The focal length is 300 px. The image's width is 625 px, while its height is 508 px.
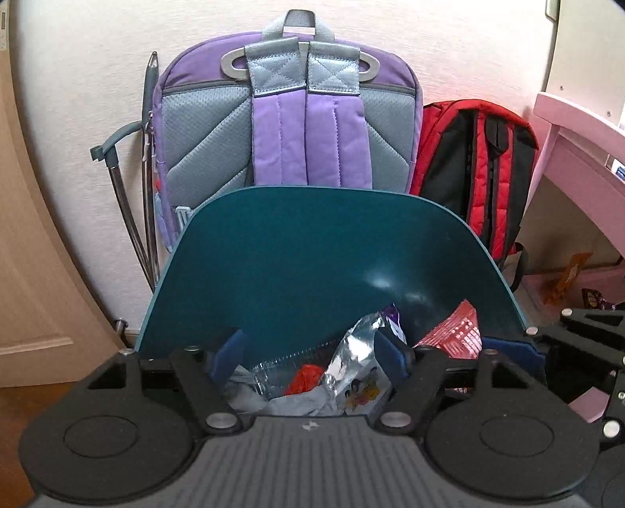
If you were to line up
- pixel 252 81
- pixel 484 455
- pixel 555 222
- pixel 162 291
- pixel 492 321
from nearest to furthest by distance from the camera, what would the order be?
1. pixel 484 455
2. pixel 162 291
3. pixel 492 321
4. pixel 252 81
5. pixel 555 222

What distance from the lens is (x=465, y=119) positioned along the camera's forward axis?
15.09 inches

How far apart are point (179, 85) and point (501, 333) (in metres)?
0.340

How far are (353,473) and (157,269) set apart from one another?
21.30 inches

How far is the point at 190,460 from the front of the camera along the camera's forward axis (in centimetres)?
4.4

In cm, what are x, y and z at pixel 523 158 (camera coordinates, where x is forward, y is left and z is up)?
(42.1, -38.4, 17.5)

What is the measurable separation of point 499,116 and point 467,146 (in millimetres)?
88

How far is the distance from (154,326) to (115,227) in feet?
1.638

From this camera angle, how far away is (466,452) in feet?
0.142

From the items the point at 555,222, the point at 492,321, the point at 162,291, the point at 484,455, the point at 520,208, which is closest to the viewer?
the point at 484,455

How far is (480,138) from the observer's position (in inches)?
15.82

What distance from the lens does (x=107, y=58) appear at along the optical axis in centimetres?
30.2

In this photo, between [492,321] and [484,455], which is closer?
[484,455]

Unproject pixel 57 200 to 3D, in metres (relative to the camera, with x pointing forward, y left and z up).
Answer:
(0.437, 0.526, 0.114)

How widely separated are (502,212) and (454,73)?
257 mm

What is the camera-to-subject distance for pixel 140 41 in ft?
0.989

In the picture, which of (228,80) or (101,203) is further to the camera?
(101,203)

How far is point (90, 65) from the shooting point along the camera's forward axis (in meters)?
0.299

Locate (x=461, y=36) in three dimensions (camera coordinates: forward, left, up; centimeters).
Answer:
(34.4, -24.6, 35.9)

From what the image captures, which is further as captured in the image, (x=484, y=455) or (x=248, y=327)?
(x=248, y=327)

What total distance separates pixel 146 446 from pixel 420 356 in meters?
0.090

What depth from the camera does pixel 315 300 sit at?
1.044ft

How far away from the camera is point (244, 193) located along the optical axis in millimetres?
237
